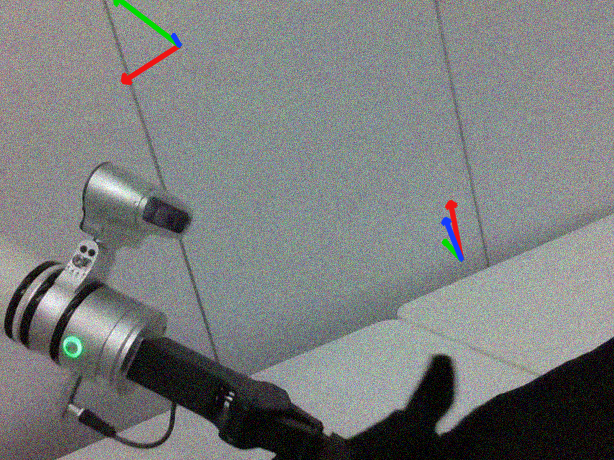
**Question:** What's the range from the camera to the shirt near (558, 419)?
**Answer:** 52.2 cm.

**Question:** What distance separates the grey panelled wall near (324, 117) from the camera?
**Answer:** 81.3 cm.

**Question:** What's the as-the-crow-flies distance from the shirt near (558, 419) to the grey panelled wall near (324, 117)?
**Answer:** 43.8 cm.

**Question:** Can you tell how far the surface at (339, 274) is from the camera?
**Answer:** 85.6 cm.

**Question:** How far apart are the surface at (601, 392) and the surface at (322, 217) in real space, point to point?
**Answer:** 38.9 cm.

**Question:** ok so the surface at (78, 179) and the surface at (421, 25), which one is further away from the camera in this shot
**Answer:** The surface at (421, 25).

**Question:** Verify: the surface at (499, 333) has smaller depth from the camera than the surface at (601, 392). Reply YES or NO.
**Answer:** NO.

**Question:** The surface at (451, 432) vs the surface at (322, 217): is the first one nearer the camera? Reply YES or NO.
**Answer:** YES.

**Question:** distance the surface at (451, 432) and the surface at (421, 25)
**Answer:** 51.3 cm.

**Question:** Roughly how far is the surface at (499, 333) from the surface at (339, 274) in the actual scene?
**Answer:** 22.7 cm.

